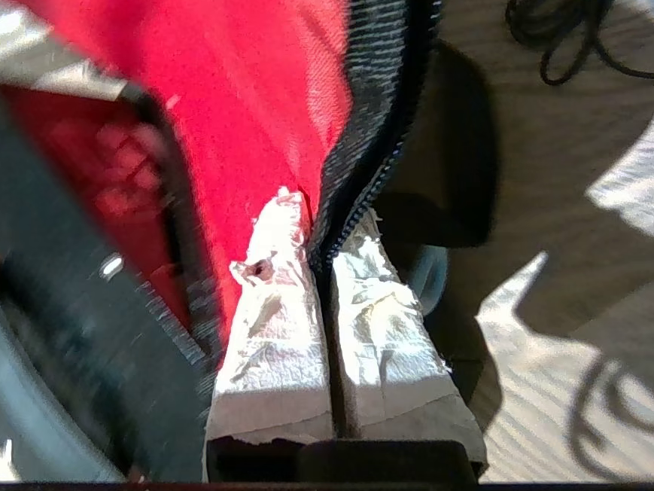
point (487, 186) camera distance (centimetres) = 27.9
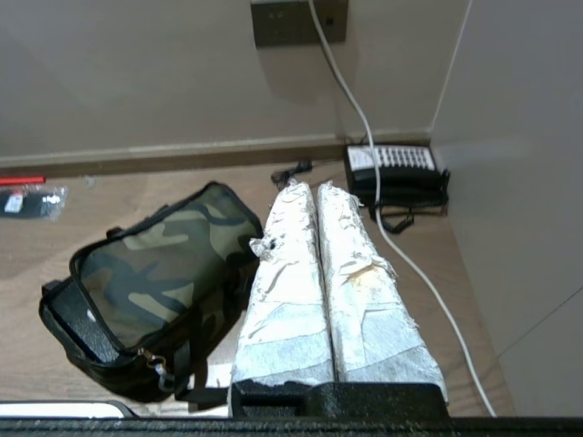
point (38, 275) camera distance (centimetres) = 84.2
